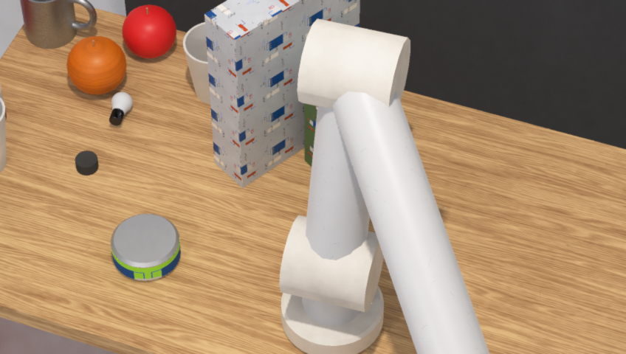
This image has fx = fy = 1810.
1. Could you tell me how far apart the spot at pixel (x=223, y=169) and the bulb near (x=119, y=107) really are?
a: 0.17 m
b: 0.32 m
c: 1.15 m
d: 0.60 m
a: 0.17 m
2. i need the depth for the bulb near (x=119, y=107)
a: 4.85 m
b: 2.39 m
b: 2.39 m
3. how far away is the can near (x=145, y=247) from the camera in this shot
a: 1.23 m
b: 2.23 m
b: 2.23 m
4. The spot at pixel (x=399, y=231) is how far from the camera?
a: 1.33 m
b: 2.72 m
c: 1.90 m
c: 1.90 m
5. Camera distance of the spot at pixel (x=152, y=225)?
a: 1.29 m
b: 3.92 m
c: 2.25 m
c: 2.25 m
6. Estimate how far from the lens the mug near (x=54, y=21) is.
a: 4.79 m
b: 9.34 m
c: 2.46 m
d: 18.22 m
c: 2.46 m
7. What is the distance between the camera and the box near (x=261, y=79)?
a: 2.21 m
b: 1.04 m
a: 2.21 m
